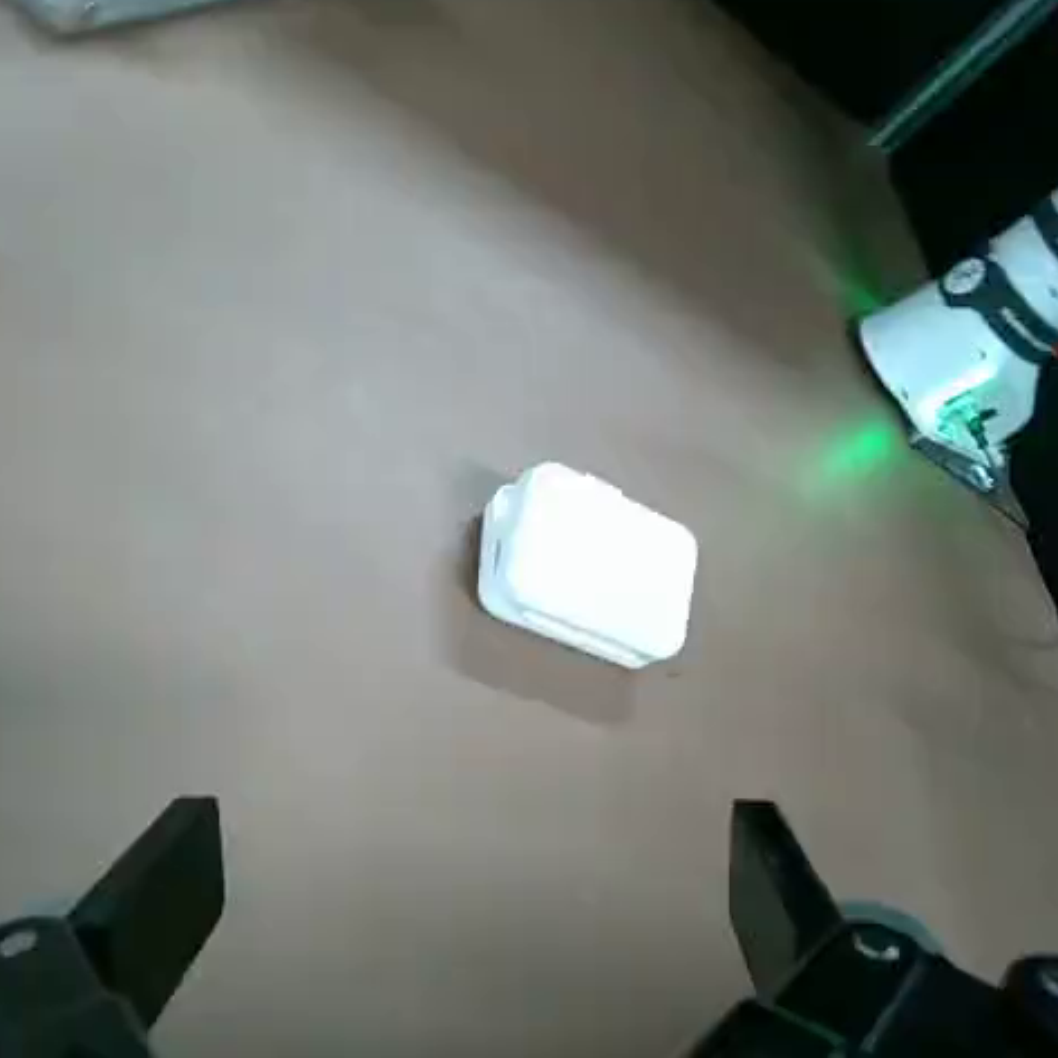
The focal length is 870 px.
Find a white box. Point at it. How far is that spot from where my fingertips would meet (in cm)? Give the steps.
Where the fingertips would meet: pixel (481, 815), depth ≈ 15.6 cm
White box: pixel (584, 564), depth ≈ 41.7 cm
Ahead = object depth - fingertip depth = 41.7 - 15.6 = 26.1 cm
Right of the fingertips ≈ 3.6 cm
Down from the fingertips ≈ -3.6 cm
Straight-line distance = √(ahead² + right² + down²) = √(26.1² + 3.6² + (-3.6)²) = 26.6 cm
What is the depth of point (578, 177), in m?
0.708
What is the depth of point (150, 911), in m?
0.115
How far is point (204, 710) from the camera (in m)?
0.323
